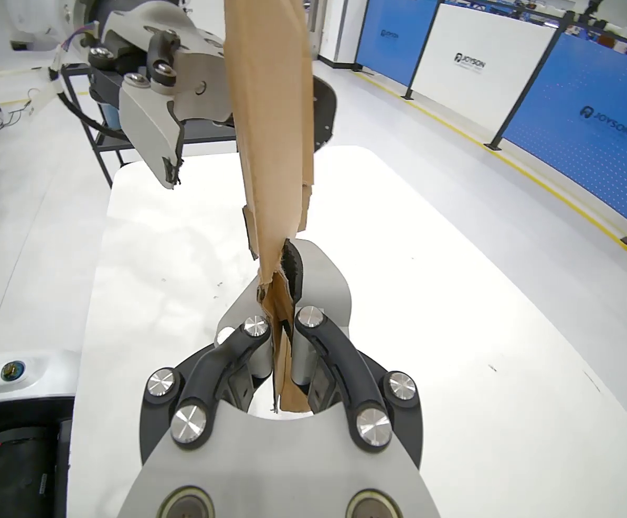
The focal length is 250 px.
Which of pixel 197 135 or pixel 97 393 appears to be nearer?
pixel 97 393

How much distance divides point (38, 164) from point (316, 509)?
2.237 meters

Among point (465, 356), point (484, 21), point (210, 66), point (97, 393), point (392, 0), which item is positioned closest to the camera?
point (210, 66)

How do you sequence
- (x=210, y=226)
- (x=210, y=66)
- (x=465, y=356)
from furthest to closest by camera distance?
(x=210, y=226), (x=465, y=356), (x=210, y=66)

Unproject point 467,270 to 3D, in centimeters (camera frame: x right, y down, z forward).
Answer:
(24.0, 2.0, 41.5)

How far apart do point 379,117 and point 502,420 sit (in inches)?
114.62

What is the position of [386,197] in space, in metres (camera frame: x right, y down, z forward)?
(0.138, -0.122, 0.517)

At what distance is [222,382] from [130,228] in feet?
1.327

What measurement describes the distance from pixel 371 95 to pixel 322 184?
10.727ft

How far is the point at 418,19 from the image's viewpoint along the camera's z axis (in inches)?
105.70

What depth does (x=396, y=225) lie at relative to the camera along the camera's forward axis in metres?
0.462

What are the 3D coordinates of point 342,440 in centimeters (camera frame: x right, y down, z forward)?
(0.6, 4.1, 5.8)

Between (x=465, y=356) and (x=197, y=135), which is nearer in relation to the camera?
(x=465, y=356)

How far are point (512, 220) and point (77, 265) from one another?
2.472 meters

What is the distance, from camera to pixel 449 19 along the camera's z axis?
2428 mm

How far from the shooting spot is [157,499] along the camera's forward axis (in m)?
0.046

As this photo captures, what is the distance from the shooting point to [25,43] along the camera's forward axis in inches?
6.34

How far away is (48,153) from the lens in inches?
55.31

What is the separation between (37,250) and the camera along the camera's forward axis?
0.957 m

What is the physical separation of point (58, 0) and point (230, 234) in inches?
11.64

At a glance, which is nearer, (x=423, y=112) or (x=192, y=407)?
(x=192, y=407)

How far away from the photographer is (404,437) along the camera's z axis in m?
0.063

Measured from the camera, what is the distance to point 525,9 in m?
2.030
